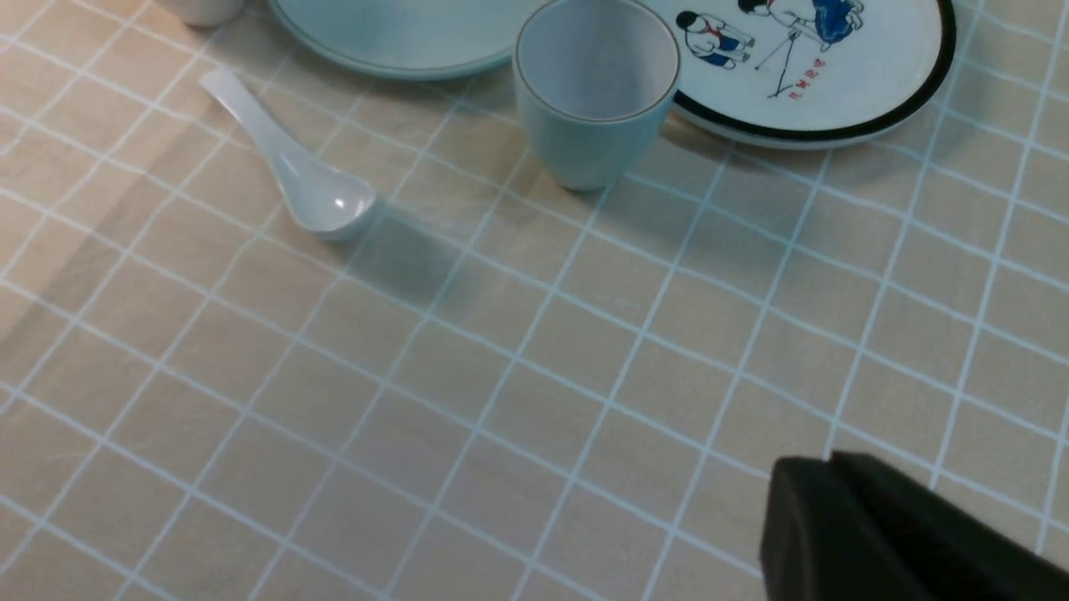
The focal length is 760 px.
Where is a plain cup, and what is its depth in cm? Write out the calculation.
Position in the image: (595, 57)
Edges: (516, 95), (673, 95)
Apparent size = 673 - 516 = 157 px
True size ~ 6.8 cm
Depth = focal length * true size / apparent size = 760 * 6.8 / 157 = 32.9 cm
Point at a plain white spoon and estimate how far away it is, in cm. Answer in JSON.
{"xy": [328, 194], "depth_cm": 37.9}
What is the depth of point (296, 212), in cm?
37.2
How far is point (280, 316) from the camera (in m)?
0.360
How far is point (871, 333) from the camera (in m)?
0.367
